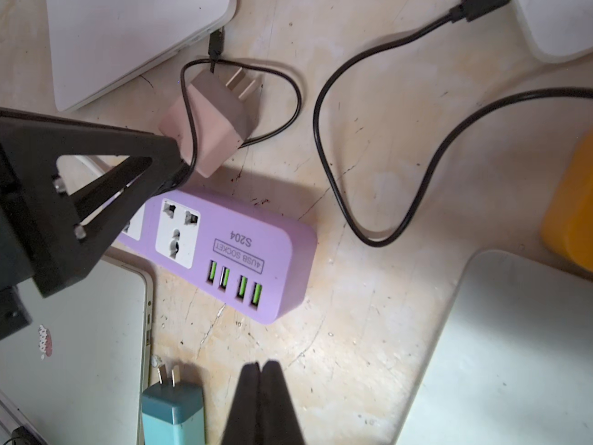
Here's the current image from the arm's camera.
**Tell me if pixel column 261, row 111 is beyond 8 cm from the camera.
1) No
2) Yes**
2

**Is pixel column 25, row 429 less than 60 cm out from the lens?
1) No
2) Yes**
2

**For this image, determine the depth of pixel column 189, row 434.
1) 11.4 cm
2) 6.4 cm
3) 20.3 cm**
3

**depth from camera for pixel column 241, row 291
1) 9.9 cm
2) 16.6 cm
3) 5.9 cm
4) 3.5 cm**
2

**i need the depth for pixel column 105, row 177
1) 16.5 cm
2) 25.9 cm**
1

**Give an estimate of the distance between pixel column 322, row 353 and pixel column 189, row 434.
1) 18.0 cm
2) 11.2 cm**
2

